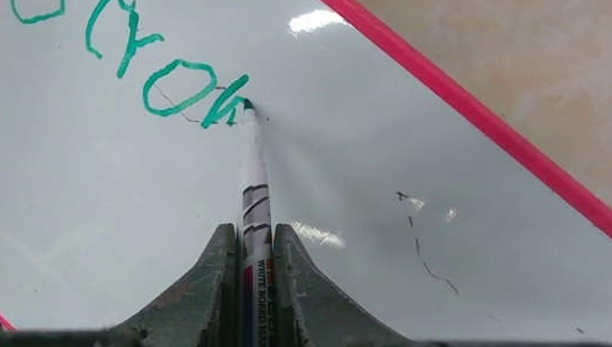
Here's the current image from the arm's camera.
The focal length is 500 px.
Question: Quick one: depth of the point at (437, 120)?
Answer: 15.9 cm

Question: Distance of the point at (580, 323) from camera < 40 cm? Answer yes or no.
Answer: yes

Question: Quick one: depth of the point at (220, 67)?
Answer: 17.9 cm

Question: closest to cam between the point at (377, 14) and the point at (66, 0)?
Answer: the point at (66, 0)

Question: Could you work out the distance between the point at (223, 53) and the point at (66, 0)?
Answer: 7.3 cm

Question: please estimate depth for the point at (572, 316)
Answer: 16.9 cm

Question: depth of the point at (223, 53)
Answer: 17.7 cm

